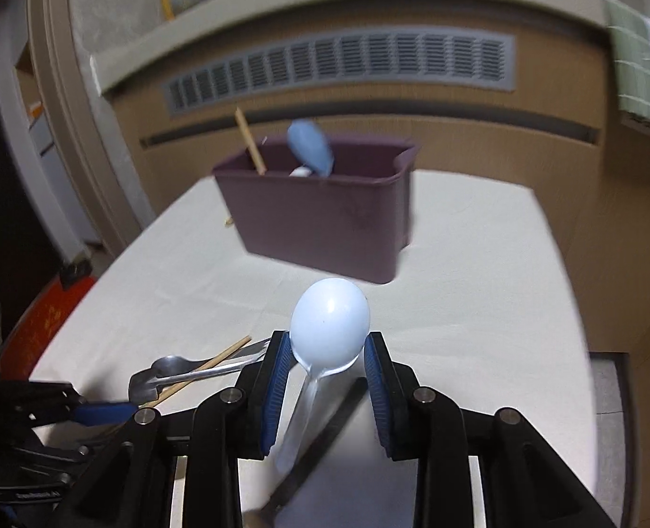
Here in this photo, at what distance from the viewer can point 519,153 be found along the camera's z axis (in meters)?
0.328

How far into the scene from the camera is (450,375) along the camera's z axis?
184 millimetres

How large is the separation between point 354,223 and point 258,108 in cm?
32.6

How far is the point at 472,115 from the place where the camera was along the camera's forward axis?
33.1 centimetres

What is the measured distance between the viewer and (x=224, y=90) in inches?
16.20

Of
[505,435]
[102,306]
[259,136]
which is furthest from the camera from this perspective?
[259,136]

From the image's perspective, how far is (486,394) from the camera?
166 millimetres

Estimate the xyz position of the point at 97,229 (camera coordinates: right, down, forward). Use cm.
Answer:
(-62.6, -9.5, 61.9)

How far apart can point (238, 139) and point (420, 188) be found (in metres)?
0.326

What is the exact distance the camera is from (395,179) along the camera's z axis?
193 mm

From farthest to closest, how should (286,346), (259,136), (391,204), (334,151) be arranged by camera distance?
(259,136)
(334,151)
(391,204)
(286,346)

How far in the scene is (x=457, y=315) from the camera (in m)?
0.221

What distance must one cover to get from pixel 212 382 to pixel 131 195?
0.626 m

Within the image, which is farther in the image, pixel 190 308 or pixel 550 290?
pixel 190 308

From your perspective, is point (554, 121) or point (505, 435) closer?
point (505, 435)

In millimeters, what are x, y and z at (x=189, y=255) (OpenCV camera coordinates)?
(-176, -11, 349)

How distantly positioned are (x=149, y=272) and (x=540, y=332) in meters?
0.440

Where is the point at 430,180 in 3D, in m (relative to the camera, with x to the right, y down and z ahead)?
(0.151, -0.120, 0.386)

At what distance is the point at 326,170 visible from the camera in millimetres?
262

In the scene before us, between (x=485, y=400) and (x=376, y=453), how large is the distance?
0.083 meters

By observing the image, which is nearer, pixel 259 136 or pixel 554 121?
pixel 554 121

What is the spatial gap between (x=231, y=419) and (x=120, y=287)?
35.7 cm

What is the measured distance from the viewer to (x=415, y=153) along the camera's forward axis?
22.4 centimetres
